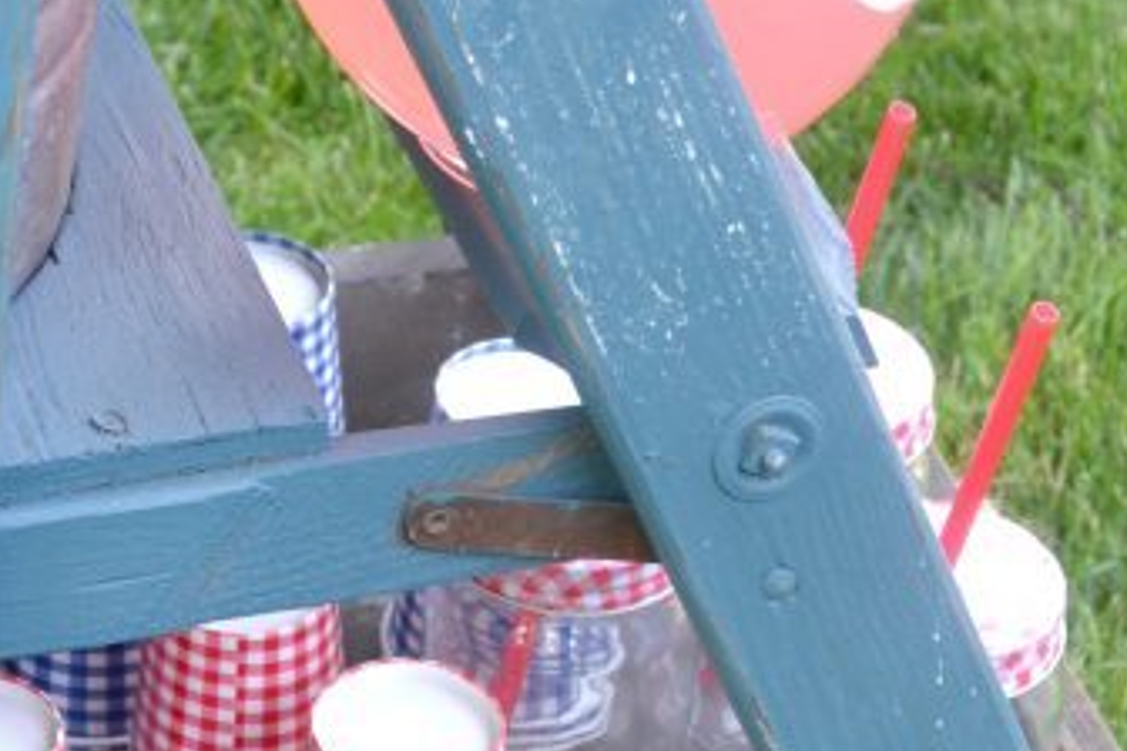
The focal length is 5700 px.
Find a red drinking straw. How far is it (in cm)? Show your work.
Position in the image: (997, 427)
Edge pixels: (950, 561), (1048, 303)
Apparent span = sqrt((1048 - 950)**2 + (561 - 303)**2) = 276 px
Real span ~ 7.7 cm
Depth = focal length * real span / apparent span = 5700 * 7.7 / 276 = 159.0 cm
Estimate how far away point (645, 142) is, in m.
1.338
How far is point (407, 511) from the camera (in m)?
1.418
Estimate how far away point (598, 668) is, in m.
1.702
